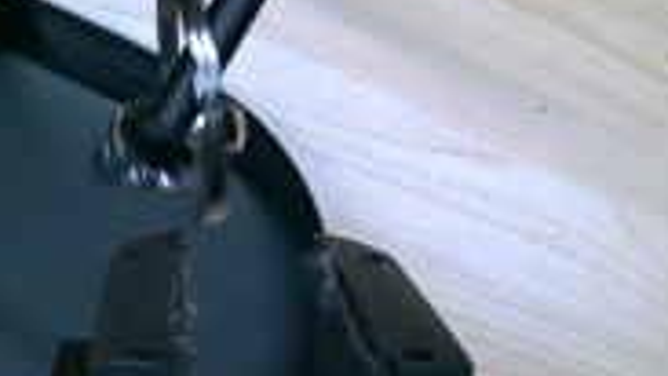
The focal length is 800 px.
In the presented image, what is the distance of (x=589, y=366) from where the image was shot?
0.288 meters

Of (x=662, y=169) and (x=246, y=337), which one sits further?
(x=662, y=169)

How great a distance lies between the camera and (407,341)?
82mm

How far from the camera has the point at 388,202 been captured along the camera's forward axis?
28.6 cm

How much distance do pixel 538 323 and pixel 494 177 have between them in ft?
0.173

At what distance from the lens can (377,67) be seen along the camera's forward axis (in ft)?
0.970

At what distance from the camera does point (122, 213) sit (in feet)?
0.865

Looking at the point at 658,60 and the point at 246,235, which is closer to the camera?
the point at 246,235

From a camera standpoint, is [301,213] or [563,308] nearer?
[301,213]

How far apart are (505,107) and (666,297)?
0.086 metres

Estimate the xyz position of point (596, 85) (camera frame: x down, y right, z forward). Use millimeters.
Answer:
(-35, 91, 310)

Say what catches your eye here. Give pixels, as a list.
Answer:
- silver keyring [198,63]

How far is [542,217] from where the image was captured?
0.296 meters

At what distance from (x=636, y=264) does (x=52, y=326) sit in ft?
0.666

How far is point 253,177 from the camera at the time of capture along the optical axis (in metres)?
0.273

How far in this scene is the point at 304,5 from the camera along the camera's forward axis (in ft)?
0.968

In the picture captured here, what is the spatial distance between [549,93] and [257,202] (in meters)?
0.113

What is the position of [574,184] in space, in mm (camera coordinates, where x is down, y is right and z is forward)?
(0, 82, 301)
